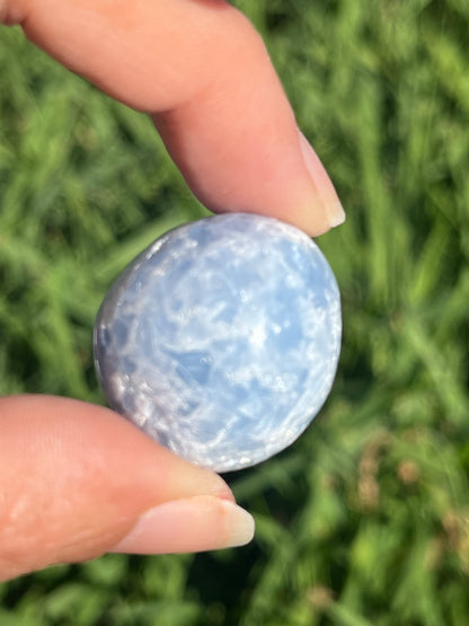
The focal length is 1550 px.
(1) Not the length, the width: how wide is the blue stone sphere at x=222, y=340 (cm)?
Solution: Approximately 2.6 centimeters.
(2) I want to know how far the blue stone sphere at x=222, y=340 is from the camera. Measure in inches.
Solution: Somewhere near 6.2 inches.
